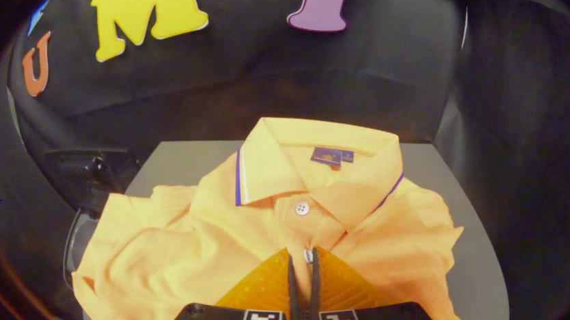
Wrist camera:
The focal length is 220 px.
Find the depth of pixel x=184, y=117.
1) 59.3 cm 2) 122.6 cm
1)
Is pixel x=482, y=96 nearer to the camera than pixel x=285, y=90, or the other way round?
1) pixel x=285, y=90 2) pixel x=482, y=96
2)
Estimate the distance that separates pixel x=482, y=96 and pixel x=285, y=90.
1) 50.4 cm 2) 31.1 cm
1)
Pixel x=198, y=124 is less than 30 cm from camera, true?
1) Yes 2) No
2)
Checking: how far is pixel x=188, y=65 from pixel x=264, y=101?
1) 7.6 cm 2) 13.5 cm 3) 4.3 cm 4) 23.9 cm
4)
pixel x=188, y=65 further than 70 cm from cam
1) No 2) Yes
1)
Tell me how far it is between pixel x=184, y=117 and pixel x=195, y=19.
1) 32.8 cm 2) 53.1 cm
1)
